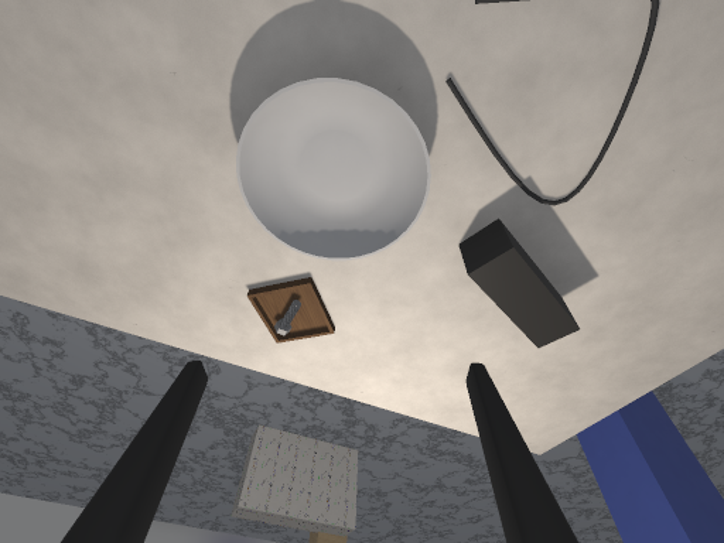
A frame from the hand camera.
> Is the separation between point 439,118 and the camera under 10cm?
no
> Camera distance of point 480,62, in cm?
31.0
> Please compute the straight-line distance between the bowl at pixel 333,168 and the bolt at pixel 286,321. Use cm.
21.5
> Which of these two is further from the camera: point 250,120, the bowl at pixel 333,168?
bowl at pixel 333,168
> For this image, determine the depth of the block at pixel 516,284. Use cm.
38.8
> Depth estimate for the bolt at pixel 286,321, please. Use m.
0.485
